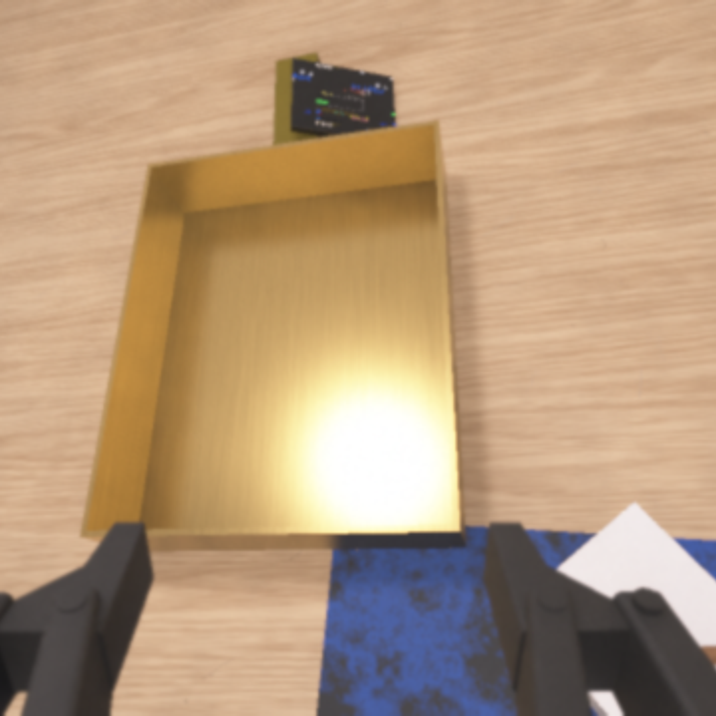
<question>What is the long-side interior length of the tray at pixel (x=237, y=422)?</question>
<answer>approximately 0.246m</answer>
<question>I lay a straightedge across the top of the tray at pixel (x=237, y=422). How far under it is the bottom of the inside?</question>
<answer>approximately 0.052m</answer>
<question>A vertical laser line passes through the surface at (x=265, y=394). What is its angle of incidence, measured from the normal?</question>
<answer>approximately 0 degrees</answer>
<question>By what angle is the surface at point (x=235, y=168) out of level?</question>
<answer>approximately 90 degrees</answer>
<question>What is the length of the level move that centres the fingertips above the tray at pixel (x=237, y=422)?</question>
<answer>approximately 0.183m</answer>
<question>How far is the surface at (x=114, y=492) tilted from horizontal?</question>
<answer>approximately 90 degrees</answer>
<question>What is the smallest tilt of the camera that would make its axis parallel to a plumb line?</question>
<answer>approximately 27 degrees</answer>
